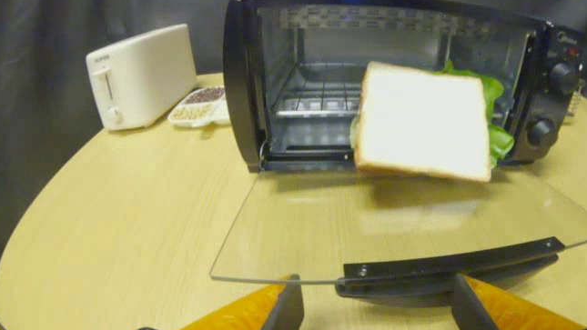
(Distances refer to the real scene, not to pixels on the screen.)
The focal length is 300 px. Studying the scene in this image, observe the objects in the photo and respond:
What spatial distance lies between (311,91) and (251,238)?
0.253 meters

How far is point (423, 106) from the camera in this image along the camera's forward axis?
0.194m

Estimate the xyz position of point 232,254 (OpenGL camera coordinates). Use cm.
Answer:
(-5.0, -7.7, -21.9)

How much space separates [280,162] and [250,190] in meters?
0.043

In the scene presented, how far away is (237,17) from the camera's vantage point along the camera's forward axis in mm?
193

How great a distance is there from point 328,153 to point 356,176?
37mm

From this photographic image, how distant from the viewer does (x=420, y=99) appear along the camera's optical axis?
0.196m

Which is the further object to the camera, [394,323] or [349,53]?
[349,53]

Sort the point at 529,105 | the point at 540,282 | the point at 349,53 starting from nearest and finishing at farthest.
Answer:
the point at 540,282 → the point at 529,105 → the point at 349,53

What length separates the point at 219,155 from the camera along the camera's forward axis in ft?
1.136

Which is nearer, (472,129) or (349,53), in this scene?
(472,129)

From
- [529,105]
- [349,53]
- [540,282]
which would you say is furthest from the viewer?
[349,53]

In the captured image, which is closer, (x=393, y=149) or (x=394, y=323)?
(x=394, y=323)

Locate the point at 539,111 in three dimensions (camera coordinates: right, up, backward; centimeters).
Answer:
(23.7, 6.5, -21.7)

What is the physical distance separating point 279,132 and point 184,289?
190mm

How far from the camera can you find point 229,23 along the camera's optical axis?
0.645ft

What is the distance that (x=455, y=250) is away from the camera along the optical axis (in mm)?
189

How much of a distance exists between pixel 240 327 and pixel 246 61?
0.201 meters

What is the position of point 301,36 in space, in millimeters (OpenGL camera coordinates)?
(1, 216, -406)

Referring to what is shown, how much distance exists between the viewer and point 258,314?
0.110 metres

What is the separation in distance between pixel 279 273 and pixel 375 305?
7.0 centimetres

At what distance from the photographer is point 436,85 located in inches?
7.82

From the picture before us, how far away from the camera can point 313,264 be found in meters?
0.201
